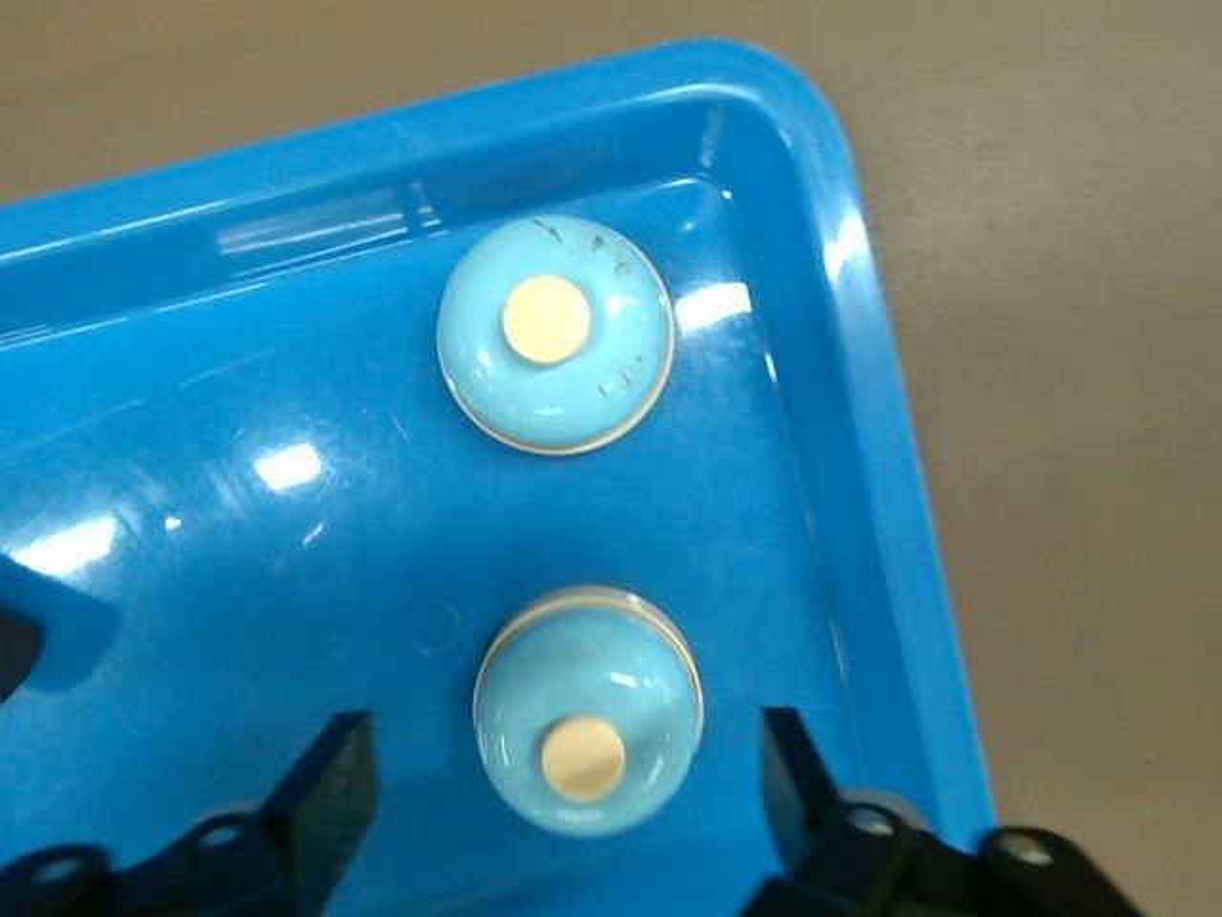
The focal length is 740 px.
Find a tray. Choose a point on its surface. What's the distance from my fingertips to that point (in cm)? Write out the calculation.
Where the fingertips would meet: pixel (566, 730), depth ≈ 16.4 cm
Tray: pixel (273, 533), depth ≈ 21.5 cm
Forward = object depth − fingertip depth = 21.5 − 16.4 = 5.1 cm
Right of the fingertips ≈ -8.9 cm
Down from the fingertips ≈ -3.9 cm
Straight-line distance = √(forward² + right² + down²) = √(5.1² + (-8.9)² + (-3.9)²) = 11.0 cm
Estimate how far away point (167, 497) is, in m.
0.21
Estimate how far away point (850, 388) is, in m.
0.18
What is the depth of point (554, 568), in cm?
21.6
